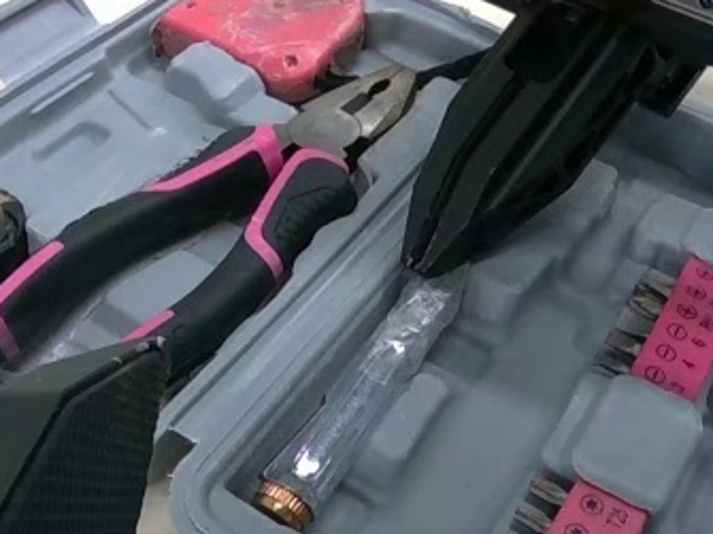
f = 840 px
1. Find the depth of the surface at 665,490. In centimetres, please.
16.9
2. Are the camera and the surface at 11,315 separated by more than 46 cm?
nope
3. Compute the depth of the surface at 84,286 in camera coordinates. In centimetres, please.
21.8
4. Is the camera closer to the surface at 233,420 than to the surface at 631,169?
yep
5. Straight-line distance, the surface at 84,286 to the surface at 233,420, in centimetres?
6.3
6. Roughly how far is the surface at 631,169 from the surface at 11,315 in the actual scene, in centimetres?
18.1
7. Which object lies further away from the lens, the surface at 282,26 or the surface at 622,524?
surface at 282,26
